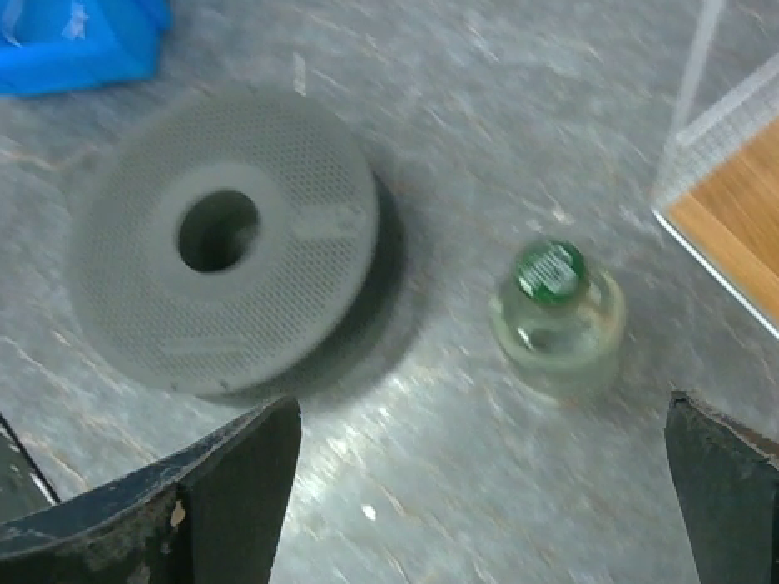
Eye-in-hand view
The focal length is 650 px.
**Question:** Which edge should a side-to-side scan start from, right or left, if the perforated flange is meant to come ahead of the green-capped bottle at (x=556, y=311)?
**Answer:** Left.

**Question:** Is the perforated flange most distant from the left or right edge of the photo?
**Answer:** Right.

**Question:** Pulled directly away from the camera, would the green-capped bottle at (x=556, y=311) lead the way ahead of the perforated flange?
**Answer:** No.

**Question:** Under the convention that brightness falls off with distance from the lens in a depth image, which object shows up more brightly, the green-capped bottle at (x=556, y=311) or the perforated flange?
**Answer:** The green-capped bottle.

